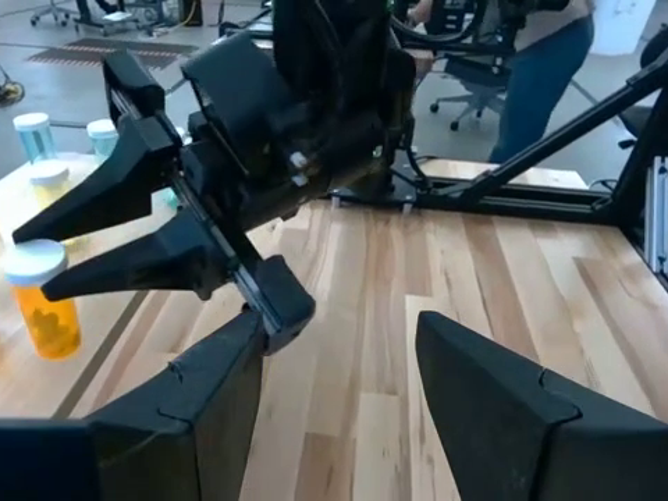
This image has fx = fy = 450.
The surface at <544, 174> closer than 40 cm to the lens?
No.
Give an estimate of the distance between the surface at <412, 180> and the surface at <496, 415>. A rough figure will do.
63 cm.
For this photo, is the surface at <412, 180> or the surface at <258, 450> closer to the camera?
The surface at <258, 450>.
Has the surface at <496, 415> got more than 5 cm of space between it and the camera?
Yes.
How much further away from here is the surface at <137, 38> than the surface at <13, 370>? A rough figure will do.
456 cm.
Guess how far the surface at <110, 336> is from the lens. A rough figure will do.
26 cm.
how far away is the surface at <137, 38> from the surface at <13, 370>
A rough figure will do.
552 cm.
